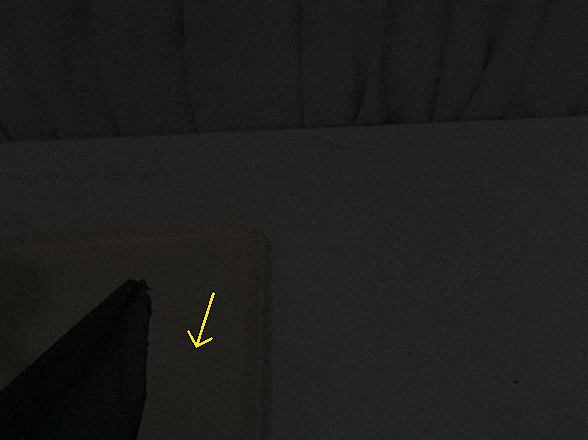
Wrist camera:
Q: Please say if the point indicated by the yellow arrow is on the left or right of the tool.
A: left
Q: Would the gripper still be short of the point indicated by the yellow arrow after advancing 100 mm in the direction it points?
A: yes
